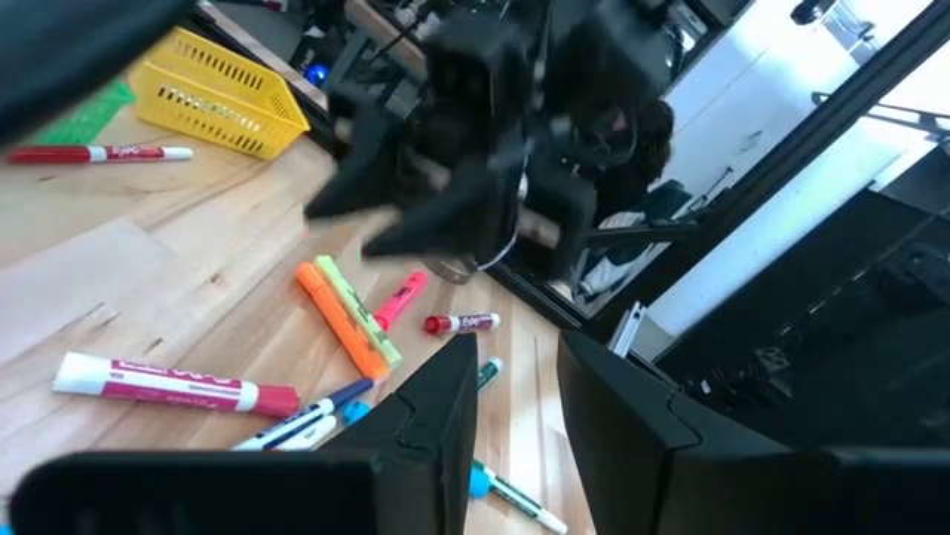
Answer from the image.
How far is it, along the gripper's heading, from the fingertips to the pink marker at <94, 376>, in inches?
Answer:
4.1
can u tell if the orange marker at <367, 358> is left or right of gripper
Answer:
left
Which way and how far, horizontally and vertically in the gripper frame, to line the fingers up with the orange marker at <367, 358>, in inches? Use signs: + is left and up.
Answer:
(+3.8, -5.3)
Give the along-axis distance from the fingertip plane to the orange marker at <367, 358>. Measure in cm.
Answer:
23.1
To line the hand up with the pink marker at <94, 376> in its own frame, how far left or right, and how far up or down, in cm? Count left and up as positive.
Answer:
(+19.8, -7.2)
